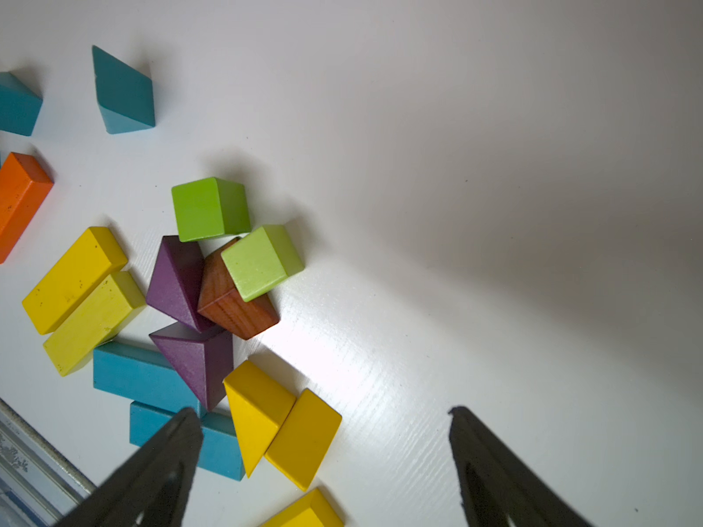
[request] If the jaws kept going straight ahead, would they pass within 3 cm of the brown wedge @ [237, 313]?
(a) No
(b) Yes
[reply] (a) No
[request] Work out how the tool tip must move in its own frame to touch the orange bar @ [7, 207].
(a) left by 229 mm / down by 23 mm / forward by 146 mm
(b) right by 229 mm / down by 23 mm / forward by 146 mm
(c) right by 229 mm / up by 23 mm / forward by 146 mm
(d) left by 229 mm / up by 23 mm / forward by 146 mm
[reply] (d) left by 229 mm / up by 23 mm / forward by 146 mm
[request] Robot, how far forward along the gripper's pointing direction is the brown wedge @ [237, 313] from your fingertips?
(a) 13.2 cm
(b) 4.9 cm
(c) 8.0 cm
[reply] (c) 8.0 cm
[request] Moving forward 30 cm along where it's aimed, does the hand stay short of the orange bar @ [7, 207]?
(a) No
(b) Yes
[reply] (a) No
